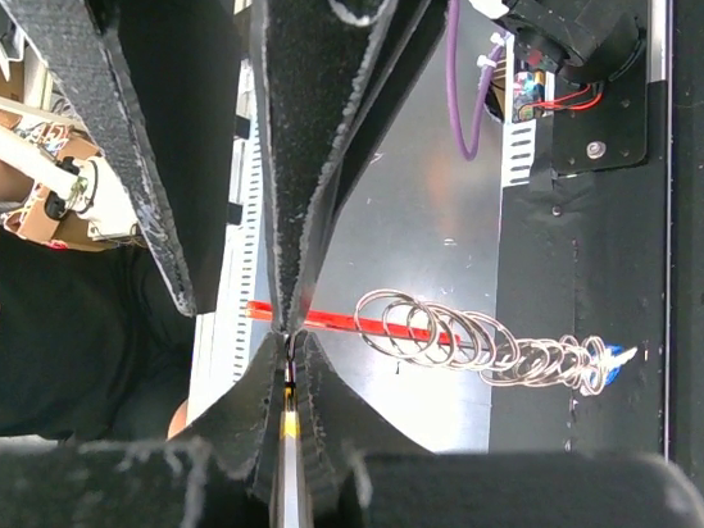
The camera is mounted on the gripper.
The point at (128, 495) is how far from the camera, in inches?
1.2 in.
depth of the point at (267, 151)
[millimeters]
92 mm.
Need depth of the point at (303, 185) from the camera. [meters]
0.096 m.
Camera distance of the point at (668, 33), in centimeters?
44.9 cm.
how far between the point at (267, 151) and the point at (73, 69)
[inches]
1.3 in.
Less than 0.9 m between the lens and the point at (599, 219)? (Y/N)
Y.
